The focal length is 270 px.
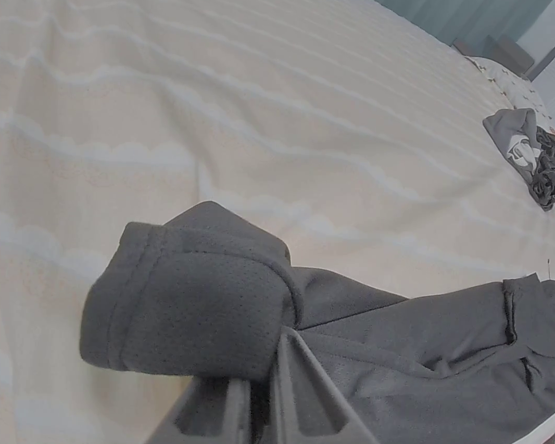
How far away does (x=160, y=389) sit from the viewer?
0.393 feet

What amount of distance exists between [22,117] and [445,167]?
0.48m

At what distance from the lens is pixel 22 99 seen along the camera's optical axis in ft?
0.49

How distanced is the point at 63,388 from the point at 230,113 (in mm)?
235

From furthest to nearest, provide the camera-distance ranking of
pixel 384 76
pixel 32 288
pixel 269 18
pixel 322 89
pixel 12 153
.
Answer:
pixel 384 76 → pixel 269 18 → pixel 322 89 → pixel 12 153 → pixel 32 288

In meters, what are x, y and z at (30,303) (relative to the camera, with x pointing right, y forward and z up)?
(-0.130, 0.109, -0.048)

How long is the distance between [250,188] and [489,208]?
37.5 centimetres

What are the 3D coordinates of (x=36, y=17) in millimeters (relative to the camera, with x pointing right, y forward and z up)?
(-284, 189, 236)

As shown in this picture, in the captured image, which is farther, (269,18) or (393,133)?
(269,18)

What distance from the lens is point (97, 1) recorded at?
0.790 feet

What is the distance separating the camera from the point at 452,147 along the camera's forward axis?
0.40 m

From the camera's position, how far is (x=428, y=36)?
949mm

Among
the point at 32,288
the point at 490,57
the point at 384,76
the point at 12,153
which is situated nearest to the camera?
the point at 32,288

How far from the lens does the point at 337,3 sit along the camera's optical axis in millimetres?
620

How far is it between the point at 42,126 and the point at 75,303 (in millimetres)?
136

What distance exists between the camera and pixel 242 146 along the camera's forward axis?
218 mm

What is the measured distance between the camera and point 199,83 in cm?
23.4

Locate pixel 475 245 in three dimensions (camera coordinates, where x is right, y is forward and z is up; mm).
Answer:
(241, 292, -33)

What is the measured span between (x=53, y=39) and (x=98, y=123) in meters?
0.15

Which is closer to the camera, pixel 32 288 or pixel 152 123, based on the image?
pixel 32 288

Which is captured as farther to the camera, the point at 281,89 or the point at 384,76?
the point at 384,76

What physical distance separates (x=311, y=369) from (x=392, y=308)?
14.2 cm

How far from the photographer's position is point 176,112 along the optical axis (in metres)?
0.20
